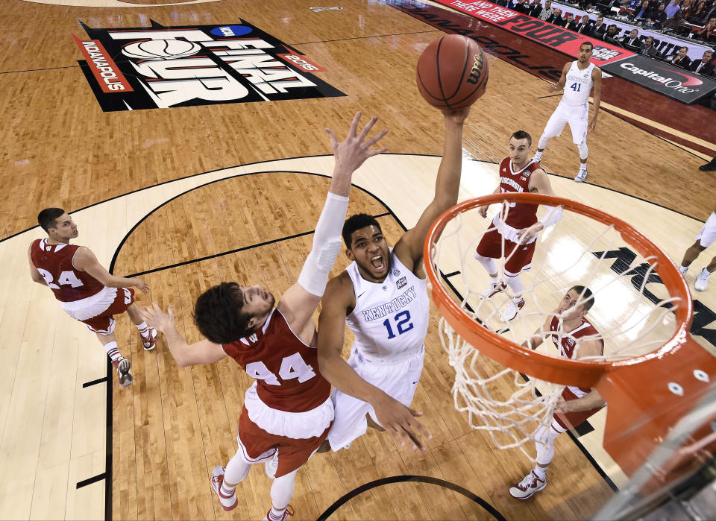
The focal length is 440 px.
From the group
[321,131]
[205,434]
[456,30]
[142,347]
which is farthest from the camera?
[456,30]

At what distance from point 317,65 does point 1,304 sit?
299 inches

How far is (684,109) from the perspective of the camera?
27.5 ft

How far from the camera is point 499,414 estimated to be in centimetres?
225

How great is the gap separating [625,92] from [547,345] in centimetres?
810

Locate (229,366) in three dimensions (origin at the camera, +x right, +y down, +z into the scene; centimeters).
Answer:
(-104, 86, 359)

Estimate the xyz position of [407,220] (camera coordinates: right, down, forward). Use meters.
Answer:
(0.58, -0.46, 5.20)

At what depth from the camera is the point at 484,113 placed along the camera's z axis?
25.8 ft

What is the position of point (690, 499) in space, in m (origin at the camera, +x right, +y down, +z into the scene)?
(0.72, 0.52, 0.96)

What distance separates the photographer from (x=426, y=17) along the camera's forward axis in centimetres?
1294

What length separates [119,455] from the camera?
2.99m

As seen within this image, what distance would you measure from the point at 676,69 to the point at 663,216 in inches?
240

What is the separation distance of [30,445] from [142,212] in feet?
9.45

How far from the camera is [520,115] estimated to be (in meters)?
7.79

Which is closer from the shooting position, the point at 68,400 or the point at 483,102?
the point at 68,400

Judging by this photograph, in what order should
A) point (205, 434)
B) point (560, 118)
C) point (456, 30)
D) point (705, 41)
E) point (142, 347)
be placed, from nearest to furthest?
1. point (205, 434)
2. point (142, 347)
3. point (560, 118)
4. point (705, 41)
5. point (456, 30)

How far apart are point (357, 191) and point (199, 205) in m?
1.96

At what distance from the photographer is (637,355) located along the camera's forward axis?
1.52 meters

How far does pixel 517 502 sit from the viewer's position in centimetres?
276

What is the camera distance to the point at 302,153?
6.53 metres

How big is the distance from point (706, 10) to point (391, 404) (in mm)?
13693

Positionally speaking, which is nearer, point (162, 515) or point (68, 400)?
point (162, 515)

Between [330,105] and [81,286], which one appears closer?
[81,286]
